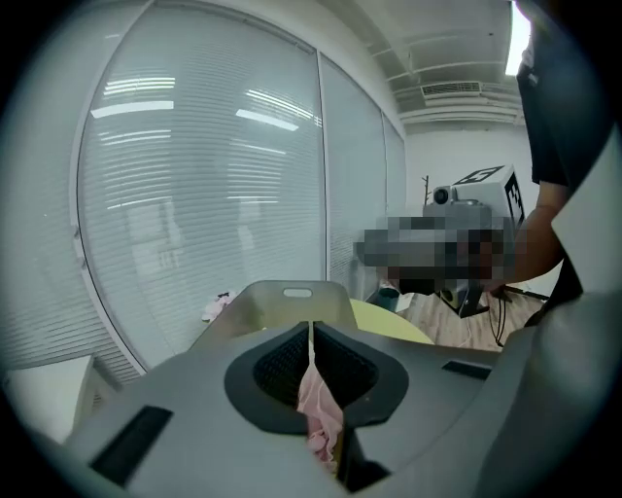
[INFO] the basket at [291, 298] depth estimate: 406 mm
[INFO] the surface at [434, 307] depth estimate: 1418 mm
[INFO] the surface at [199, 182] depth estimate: 412 mm
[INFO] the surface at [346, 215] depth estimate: 1032 mm
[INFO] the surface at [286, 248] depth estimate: 733 mm
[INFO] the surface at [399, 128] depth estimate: 1784 mm
